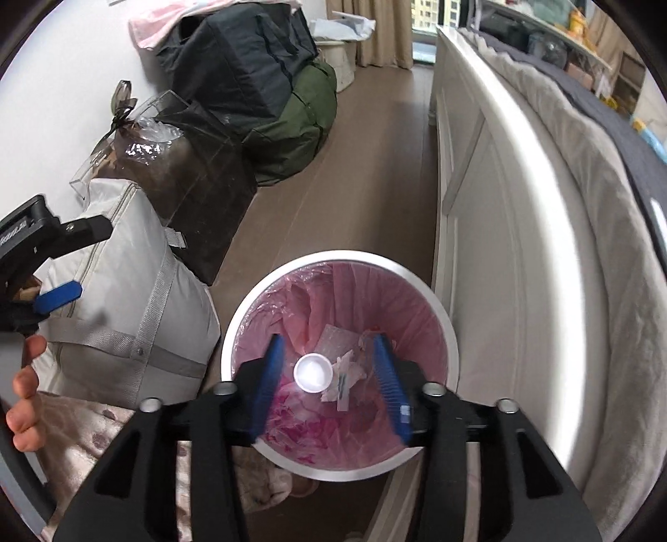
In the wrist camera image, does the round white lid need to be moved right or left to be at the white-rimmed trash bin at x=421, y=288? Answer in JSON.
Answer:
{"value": "right"}
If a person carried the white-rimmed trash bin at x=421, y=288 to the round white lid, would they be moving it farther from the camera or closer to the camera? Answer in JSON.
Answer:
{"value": "farther"}
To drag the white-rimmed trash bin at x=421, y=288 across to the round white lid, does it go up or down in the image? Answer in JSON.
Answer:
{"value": "down"}
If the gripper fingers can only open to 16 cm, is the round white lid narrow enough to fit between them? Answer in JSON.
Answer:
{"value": true}
